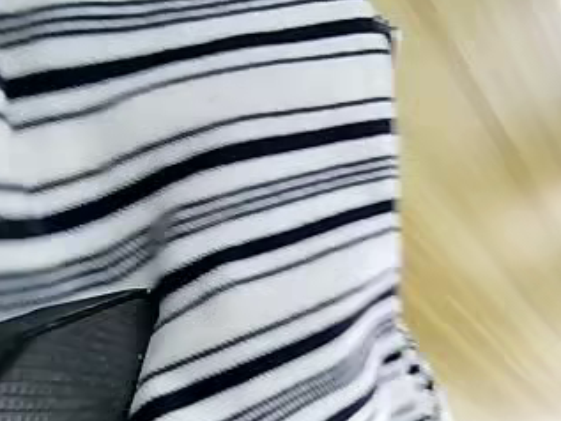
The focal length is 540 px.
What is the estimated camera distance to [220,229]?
0.124 metres

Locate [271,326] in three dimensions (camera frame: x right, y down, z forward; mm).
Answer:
(-2, 27, 124)

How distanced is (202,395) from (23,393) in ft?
0.142

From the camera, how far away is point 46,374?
0.074 meters

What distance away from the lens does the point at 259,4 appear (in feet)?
0.532

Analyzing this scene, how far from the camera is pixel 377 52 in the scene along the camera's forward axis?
0.201m

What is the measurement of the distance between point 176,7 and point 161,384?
3.50 inches

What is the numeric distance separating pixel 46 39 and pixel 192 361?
67mm

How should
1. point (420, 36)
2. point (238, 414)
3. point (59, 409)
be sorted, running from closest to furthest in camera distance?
point (59, 409) → point (238, 414) → point (420, 36)

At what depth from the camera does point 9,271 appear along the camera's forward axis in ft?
0.325

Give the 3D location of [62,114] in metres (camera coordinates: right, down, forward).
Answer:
(-0.040, -0.018, 0.115)

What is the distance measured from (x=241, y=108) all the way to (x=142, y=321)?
62 mm

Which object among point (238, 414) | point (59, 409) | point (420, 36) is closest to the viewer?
point (59, 409)

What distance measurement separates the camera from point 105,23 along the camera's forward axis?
0.416ft

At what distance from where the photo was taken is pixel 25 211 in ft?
0.342

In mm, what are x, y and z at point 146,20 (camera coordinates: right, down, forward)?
(-29, -42, 135)

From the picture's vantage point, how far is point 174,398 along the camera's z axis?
0.343ft

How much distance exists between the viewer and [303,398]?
12.4cm

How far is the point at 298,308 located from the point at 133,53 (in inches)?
2.62

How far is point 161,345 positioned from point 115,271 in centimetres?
1.7

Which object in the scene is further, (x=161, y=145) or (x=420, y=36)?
(x=420, y=36)

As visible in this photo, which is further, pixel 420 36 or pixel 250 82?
pixel 420 36

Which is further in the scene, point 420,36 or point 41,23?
point 420,36
